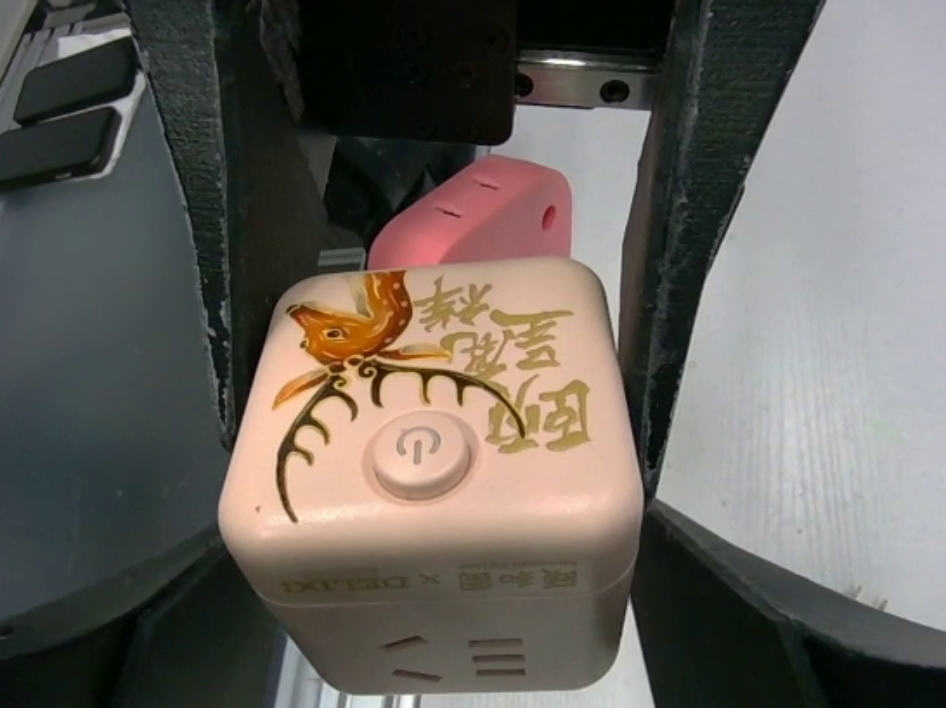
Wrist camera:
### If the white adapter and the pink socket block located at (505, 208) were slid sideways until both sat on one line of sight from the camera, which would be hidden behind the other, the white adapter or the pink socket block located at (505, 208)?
the pink socket block

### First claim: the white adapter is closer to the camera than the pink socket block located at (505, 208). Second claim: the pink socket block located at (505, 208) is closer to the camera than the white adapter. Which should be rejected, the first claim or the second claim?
the second claim

